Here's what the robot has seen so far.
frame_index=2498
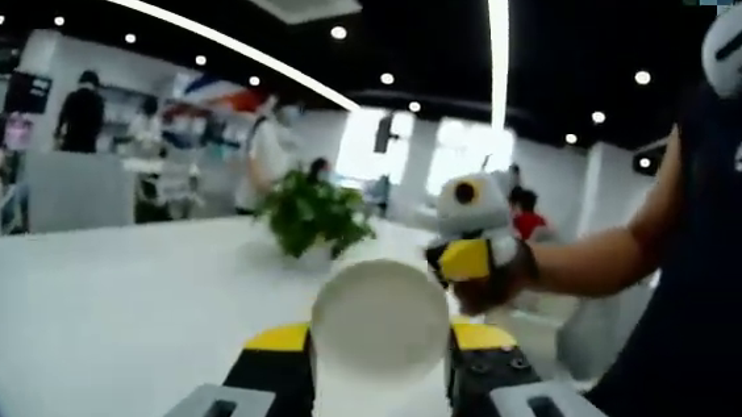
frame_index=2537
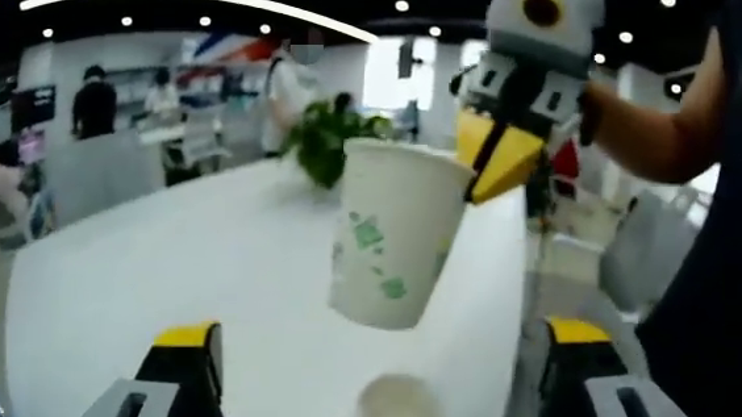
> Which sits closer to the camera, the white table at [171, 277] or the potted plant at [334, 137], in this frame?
The white table.
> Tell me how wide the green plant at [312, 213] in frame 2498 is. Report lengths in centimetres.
About 29.0 centimetres.
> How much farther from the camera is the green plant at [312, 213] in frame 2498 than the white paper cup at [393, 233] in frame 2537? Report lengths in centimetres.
65.9 centimetres.
